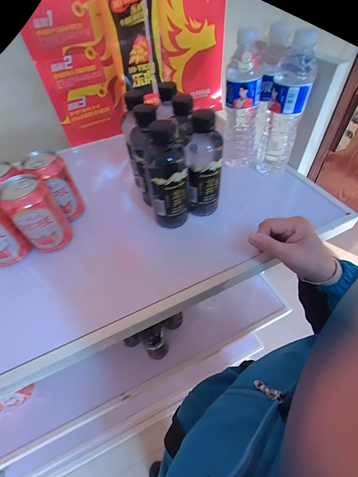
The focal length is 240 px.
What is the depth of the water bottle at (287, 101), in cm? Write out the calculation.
Edge pixels: (311, 28), (262, 174)
Actual span: about 25.7 cm
Apparent span = sqrt((311 - 262)^2 + (174 - 28)^2) = 154 px
Distance = focal length * actual span / apparent span = 240 * 25.7 / 154 = 40.1 cm
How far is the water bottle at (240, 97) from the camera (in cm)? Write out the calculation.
Edge pixels: (246, 26), (240, 167)
Actual span: about 25.0 cm
Apparent span = sqrt((246 - 240)^2 + (167 - 26)^2) = 141 px
Distance = focal length * actual span / apparent span = 240 * 25.0 / 141 = 42.6 cm
